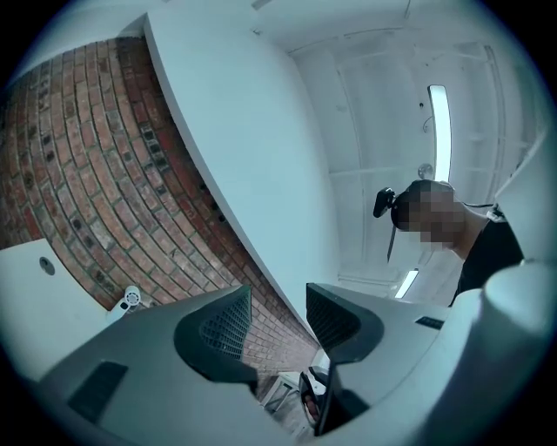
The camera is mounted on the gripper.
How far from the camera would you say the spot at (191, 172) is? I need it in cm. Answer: Looks like 51.5 centimetres.
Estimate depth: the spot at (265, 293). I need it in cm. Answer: I'd estimate 93.9 centimetres.
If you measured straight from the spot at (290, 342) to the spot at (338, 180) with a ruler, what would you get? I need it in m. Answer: 2.262 metres
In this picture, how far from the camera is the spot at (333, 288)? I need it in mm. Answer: 77 millimetres from the camera.
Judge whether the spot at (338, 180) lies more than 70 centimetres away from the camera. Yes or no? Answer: yes
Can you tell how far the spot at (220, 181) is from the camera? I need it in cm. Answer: 49.0 centimetres, roughly.
